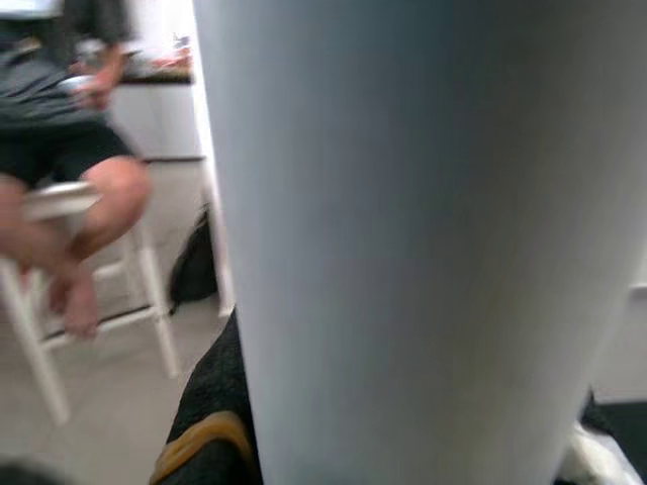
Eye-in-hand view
Okay, the point at (500,27) versus the point at (114,160): which one's closer to the camera? Tell me briefly. Going with the point at (500,27).
depth of the point at (62,160)
Use cm. Tell me briefly. Close to 90.2 cm.
The leg at (426,232): more than 2 cm from the lens or not? Write 1 for yes and 0 for no. 1
Point to a person. (72,152)
